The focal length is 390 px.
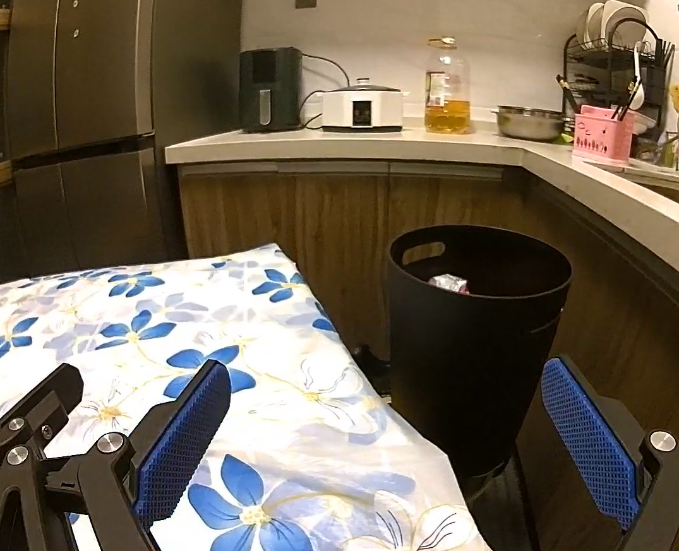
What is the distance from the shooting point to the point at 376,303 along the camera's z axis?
3.604 feet

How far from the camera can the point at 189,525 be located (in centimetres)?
21.3

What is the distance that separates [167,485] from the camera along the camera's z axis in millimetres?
76

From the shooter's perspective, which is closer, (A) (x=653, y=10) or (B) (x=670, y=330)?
(B) (x=670, y=330)

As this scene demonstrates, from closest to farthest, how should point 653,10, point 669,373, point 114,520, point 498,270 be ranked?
point 114,520, point 669,373, point 498,270, point 653,10

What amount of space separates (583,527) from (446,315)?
47.9cm

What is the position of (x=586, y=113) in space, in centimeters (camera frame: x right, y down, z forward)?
(59.9, -39.7, 74.2)

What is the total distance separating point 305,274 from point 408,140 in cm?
46.5

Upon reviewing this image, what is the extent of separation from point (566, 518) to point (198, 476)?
0.640 meters

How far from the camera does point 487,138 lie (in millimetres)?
1013

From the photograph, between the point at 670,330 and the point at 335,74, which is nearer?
the point at 670,330

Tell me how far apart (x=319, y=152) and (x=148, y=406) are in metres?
0.763

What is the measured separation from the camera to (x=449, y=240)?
1.755 feet

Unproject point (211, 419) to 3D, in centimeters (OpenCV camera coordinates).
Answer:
(-3.9, 4.3, 10.4)

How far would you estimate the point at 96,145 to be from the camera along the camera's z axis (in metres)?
0.884

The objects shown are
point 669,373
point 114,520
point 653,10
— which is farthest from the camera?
point 653,10

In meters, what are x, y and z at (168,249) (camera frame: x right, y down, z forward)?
(-0.508, -0.071, 1.062)

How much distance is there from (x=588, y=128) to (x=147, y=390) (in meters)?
1.007

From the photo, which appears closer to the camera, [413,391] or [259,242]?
[413,391]

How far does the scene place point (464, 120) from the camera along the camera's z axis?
1.143 meters

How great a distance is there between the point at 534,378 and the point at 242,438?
0.334 meters

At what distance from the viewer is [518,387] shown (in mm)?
397

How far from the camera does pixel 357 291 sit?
109.2 centimetres
